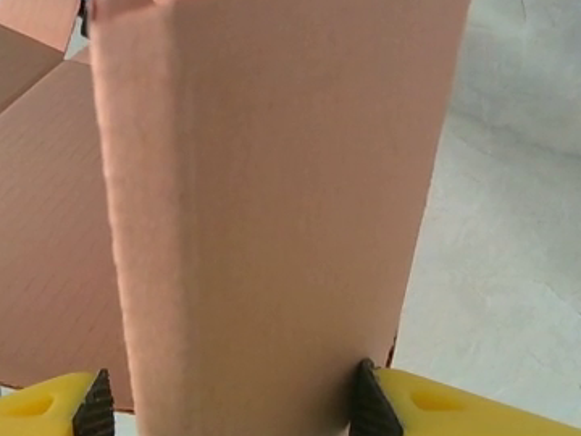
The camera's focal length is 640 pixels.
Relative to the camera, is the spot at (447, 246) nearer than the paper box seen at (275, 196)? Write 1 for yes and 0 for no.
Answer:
0
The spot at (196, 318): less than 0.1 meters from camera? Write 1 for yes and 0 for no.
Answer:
1
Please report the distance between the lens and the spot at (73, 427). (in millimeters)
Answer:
74 millimeters
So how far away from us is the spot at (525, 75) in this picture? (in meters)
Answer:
0.355 meters
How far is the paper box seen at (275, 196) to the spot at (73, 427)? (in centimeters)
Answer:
3.7 centimeters
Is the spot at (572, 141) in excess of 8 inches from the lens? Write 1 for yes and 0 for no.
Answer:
1
